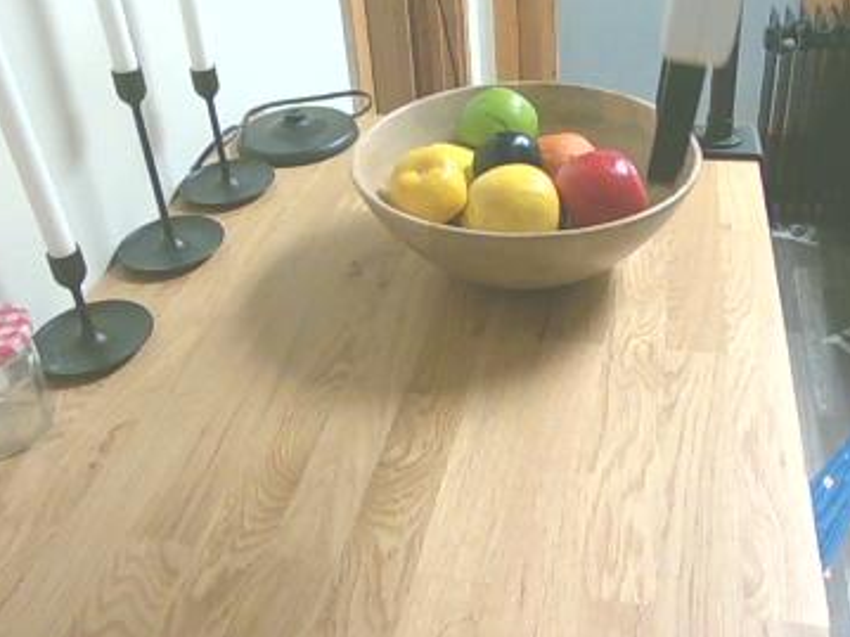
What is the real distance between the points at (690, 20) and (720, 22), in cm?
1.5
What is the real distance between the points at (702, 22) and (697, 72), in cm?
6.0
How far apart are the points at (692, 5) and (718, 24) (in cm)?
1.7
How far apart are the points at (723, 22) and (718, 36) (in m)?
0.008
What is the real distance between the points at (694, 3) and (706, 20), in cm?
1.1
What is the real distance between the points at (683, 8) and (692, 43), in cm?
2.1
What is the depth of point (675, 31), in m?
0.484
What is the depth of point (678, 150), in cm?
57.3
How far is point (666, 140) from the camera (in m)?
0.571
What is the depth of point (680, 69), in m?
0.536
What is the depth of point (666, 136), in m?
0.569
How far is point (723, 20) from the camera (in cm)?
47.5
